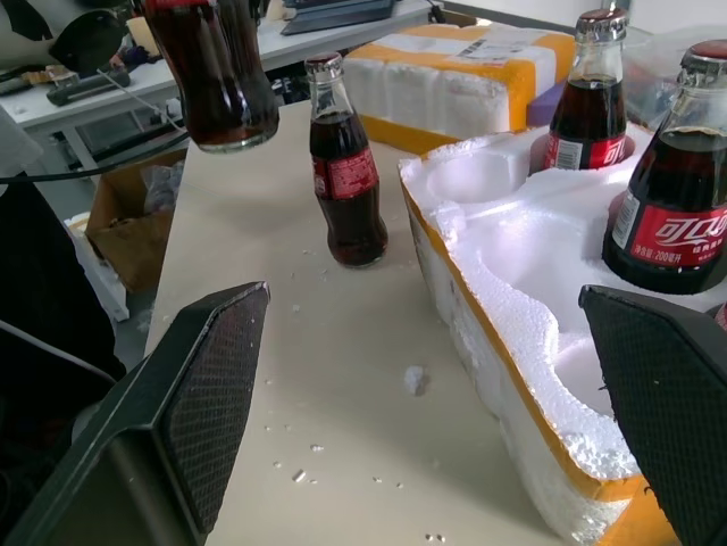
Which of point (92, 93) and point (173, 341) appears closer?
point (173, 341)

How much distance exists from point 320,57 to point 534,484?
0.301 meters

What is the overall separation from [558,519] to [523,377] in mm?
75

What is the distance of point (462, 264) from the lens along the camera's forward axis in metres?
0.248

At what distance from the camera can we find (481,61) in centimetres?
47.9

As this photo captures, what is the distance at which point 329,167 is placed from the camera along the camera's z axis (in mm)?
348

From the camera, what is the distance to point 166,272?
0.454 metres

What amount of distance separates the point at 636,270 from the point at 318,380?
209mm

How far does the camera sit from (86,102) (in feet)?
3.669

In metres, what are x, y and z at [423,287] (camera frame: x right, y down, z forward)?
(0.051, 0.012, 0.370)

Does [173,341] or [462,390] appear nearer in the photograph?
[173,341]

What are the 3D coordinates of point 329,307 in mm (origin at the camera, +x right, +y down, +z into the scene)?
(-26, 29, 372)

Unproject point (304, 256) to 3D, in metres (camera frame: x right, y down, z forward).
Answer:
(-0.053, -0.016, 0.431)

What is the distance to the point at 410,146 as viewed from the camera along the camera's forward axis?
54.8 centimetres

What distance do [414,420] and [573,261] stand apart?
136mm

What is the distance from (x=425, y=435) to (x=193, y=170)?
20.24 inches

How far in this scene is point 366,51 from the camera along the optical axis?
565 millimetres

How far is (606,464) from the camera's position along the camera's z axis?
0.501ft

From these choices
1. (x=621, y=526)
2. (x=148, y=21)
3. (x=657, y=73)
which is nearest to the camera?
(x=621, y=526)

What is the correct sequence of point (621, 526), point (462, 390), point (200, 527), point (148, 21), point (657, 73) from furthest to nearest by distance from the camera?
point (657, 73)
point (462, 390)
point (148, 21)
point (621, 526)
point (200, 527)

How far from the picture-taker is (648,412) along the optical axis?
76mm

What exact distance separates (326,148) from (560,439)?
25.7 centimetres
